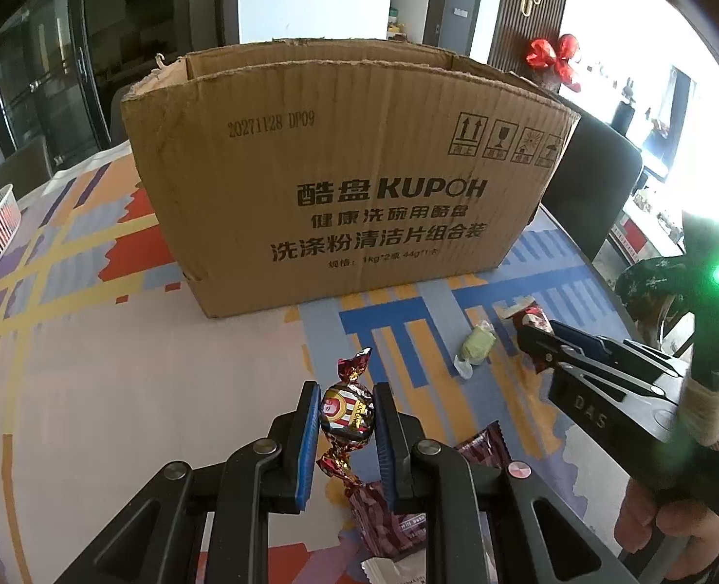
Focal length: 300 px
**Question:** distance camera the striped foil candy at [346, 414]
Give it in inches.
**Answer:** about 4.0 in

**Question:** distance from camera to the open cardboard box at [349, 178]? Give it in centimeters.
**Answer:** about 12.7 cm

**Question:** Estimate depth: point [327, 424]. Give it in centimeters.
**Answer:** about 10.0 cm

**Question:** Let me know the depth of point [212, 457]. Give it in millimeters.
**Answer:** about 131 mm

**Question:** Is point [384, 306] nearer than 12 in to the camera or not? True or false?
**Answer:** true

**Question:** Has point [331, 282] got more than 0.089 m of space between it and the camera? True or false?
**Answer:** true

